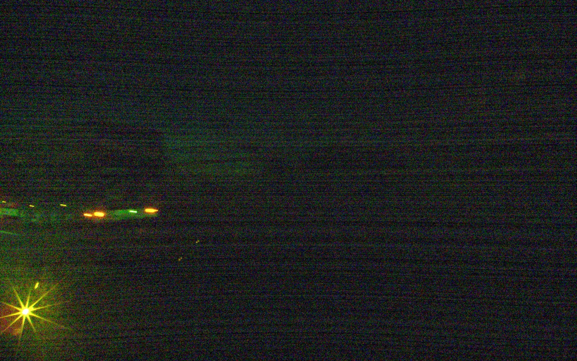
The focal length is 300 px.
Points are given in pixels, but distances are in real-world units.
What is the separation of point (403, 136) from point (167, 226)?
1031 cm

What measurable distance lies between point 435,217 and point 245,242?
272 inches

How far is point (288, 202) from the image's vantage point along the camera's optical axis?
13809 millimetres

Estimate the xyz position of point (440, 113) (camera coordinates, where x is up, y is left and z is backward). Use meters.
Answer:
(2.72, -5.95, -11.60)

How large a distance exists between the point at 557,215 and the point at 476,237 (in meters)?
2.38

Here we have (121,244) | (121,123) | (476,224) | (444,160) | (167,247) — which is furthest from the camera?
(444,160)

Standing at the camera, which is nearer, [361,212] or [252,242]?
[252,242]

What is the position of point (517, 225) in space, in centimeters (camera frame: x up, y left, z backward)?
(-128, -783, -1008)

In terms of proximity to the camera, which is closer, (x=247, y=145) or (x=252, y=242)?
(x=252, y=242)

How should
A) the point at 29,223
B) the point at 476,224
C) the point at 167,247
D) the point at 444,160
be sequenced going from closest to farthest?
the point at 167,247 < the point at 476,224 < the point at 444,160 < the point at 29,223

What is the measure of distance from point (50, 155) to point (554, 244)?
17.0 m

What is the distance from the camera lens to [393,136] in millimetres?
12399

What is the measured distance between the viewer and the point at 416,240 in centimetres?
872

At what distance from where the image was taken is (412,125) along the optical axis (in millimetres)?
12035

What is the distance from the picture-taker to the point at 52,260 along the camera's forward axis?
6.27m

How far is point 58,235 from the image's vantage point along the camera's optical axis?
974 cm

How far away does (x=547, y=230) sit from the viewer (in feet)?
31.3

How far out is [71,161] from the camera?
10.7 metres

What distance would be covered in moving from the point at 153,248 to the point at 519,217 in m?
11.0

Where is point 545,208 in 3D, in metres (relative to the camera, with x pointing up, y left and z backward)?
(-0.67, -7.87, -9.03)

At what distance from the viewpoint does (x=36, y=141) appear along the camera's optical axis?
40.0 ft

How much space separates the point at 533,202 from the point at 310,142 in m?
8.76

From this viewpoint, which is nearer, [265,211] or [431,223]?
[431,223]
